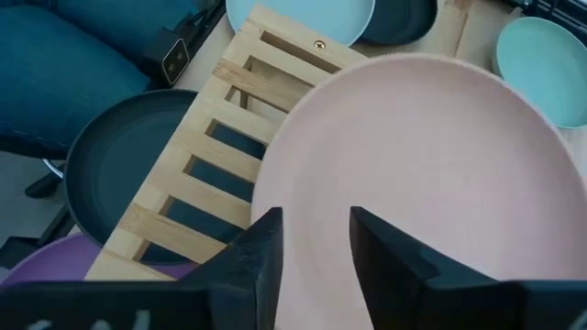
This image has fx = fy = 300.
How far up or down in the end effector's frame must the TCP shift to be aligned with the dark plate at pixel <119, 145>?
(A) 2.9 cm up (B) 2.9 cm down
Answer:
B
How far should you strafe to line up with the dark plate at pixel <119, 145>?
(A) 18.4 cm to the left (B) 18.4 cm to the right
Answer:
A
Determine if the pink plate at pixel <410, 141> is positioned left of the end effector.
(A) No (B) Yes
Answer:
A
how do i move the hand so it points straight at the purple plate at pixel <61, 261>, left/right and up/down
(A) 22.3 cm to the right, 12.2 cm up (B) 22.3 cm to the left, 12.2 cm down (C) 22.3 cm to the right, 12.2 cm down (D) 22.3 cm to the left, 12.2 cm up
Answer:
B
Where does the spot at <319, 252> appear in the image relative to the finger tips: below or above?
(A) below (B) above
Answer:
A
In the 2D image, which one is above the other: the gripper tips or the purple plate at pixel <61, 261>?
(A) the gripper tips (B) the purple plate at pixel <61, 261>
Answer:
A
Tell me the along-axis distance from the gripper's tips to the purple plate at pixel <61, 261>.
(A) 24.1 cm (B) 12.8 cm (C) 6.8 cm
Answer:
B
